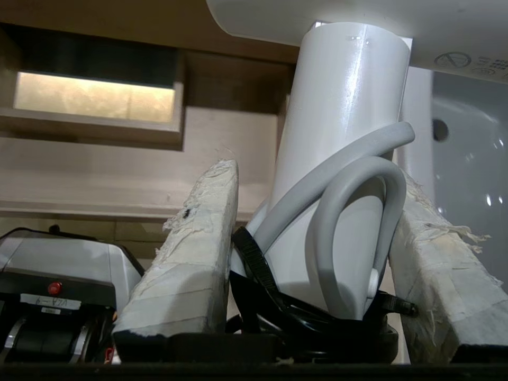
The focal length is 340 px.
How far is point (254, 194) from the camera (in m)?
0.775
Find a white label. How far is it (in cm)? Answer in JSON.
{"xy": [34, 299], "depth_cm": 69.5}
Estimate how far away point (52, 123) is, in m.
0.648
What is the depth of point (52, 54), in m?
0.745
